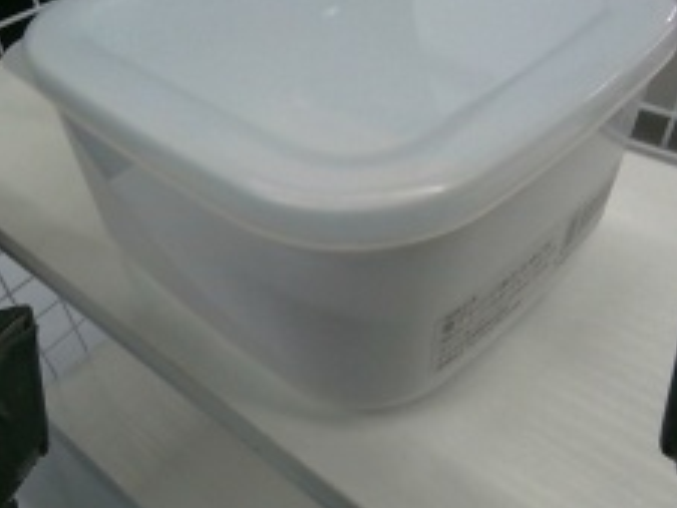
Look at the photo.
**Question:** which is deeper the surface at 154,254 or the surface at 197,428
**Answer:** The surface at 197,428

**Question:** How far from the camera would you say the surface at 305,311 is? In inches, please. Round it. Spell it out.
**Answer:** Five inches

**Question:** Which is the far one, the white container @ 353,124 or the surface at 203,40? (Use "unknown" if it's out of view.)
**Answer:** The surface at 203,40

